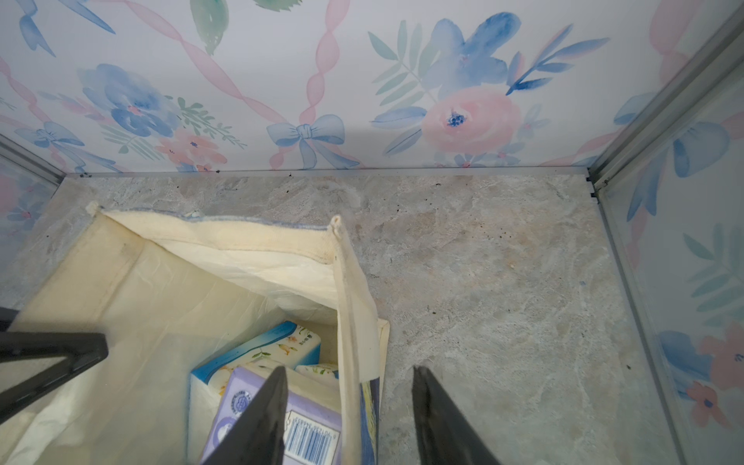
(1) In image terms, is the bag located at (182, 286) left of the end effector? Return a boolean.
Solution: true
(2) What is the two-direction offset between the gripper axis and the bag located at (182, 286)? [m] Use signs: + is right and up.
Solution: -0.137, -0.038
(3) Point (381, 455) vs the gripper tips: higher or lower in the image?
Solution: lower
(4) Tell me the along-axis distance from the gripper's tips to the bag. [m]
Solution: 0.101
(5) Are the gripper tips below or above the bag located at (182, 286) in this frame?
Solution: below
